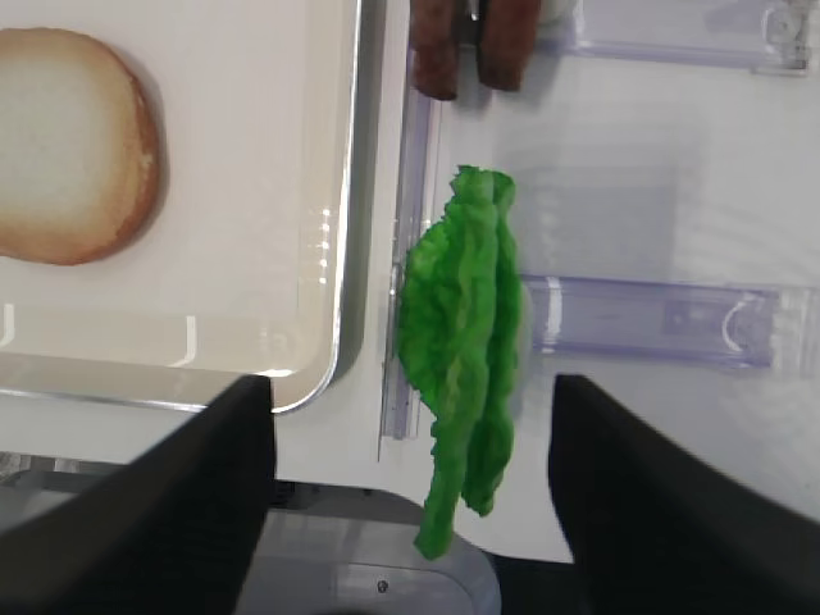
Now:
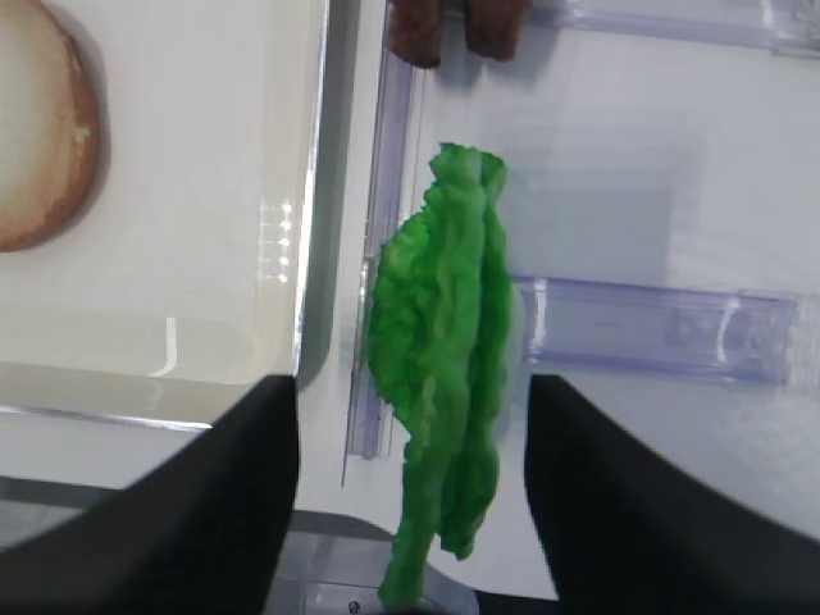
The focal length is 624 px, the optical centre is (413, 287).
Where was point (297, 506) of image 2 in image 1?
[333, 483]
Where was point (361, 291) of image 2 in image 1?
[392, 291]
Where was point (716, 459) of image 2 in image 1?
[710, 435]
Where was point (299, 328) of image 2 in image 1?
[337, 324]
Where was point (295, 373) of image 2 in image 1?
[332, 365]
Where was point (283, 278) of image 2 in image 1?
[322, 280]
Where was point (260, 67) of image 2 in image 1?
[298, 97]
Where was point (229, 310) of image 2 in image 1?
[275, 310]
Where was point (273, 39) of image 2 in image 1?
[309, 72]
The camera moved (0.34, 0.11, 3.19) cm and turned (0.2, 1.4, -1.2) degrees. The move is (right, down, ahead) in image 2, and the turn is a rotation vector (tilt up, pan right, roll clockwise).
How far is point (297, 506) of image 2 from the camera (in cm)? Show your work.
Same point in image 1: (333, 483)
Lens distortion: small
Without the rotation = (333, 483) rotated by (-0.2, -1.4, 1.2) degrees = (313, 484)
Parallax in y = 484 - 506 = -22 px
Pixels from centre = 484 - 287 = 197 px
Depth = (focal length * move down - pixels from centre * move ahead) / parallax = (624 * 0.11 - 197 * 3.19) / (-22) = (68.64 - 628.43) / (-22) = -559.79 / (-22) = 25.4 cm
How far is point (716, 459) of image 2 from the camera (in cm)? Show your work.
Same point in image 1: (710, 435)
Lens distortion: small
Without the rotation = (710, 435) rotated by (-0.2, -1.4, 1.2) degrees = (689, 442)
Parallax in x = 689 - 716 = -27 px
Pixels from centre = 689 - 413 = 276 px
Depth = (focal length * move right - pixels from centre * move ahead) / parallax = (624 * 0.34 - 276 * 3.19) / (-27) = (212.16 - 880.44) / (-27) = -668.28 / (-27) = 24.8 cm
